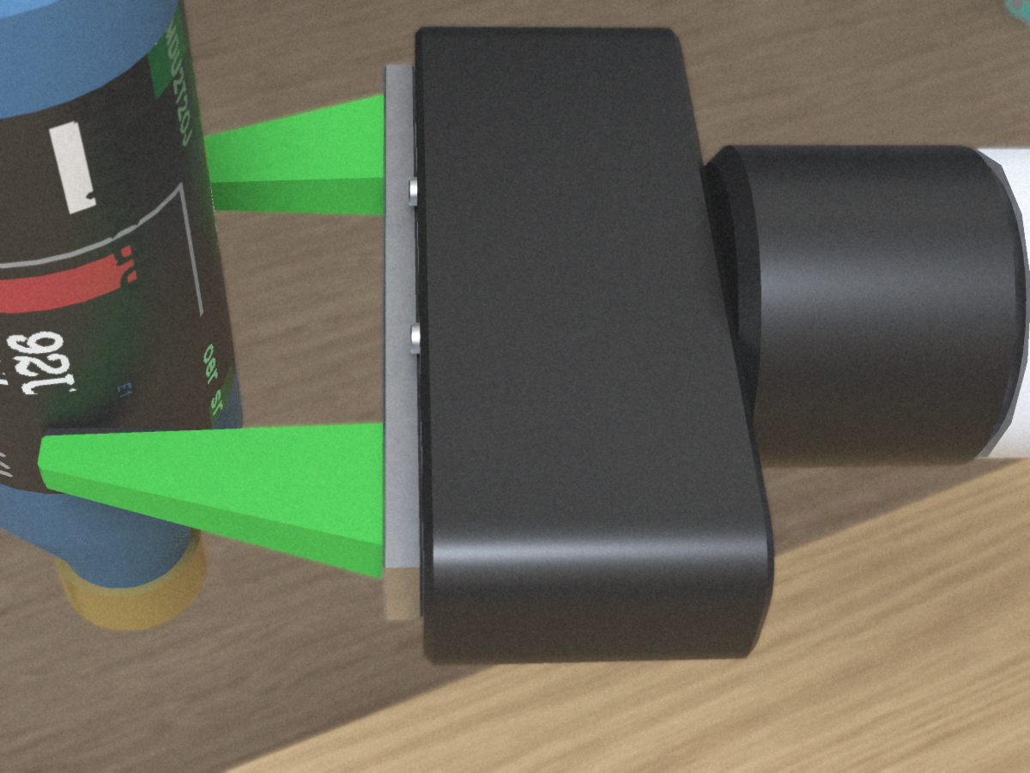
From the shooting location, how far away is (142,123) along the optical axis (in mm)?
211

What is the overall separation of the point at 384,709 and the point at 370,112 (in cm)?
34.6

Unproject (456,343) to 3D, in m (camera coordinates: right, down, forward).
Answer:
(-0.009, -0.007, 0.241)

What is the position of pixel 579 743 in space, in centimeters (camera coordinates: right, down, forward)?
(2.5, 13.5, 58.2)

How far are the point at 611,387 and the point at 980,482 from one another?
487 mm

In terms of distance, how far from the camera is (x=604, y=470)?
22.7 cm

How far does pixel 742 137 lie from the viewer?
2041mm

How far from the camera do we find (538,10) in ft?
7.317

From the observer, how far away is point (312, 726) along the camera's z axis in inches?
55.06

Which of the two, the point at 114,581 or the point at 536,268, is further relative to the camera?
the point at 114,581

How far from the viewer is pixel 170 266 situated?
234 mm

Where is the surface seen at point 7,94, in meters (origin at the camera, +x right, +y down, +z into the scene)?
(-0.064, -0.037, 0.194)

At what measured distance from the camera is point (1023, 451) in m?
0.265

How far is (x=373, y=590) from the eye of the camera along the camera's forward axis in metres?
1.506

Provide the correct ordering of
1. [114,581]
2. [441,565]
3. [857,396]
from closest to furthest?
1. [441,565]
2. [857,396]
3. [114,581]

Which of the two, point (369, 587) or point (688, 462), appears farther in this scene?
point (369, 587)

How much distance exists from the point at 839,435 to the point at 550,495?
58mm

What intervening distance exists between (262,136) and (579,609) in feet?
0.385

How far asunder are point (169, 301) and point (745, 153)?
0.322ft

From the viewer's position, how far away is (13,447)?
0.816ft

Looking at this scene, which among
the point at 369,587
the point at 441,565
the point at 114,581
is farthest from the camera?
the point at 369,587

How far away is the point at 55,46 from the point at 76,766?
127.2 centimetres
